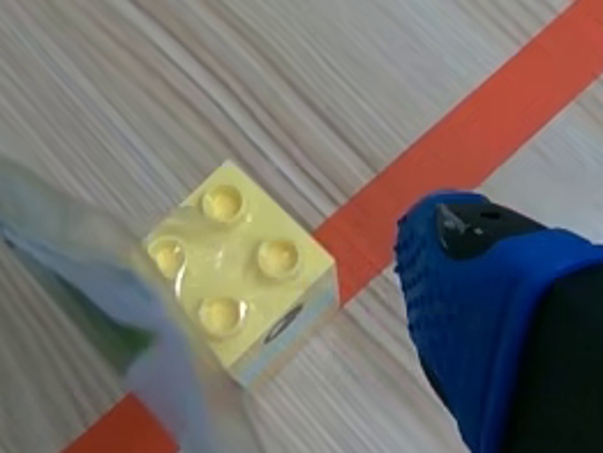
Operator: From where this photo was taken, how far away is the spot at (490, 442) (centimeters)?
Robot: 11.5 cm
Operator: the spot at (601, 368) or the spot at (345, 70) nearer to camera
Robot: the spot at (601, 368)
Operator: Tell me if the spot at (437, 303) is nearer to the camera than 5.7 cm. Return a boolean.
Robot: false
Operator: From the camera, how far is the spot at (343, 135) (centimeters)?
Robot: 25.6 cm
Operator: Between the spot at (343, 135) and the spot at (458, 82), how far is it (centimeters)?
Robot: 3.6 cm
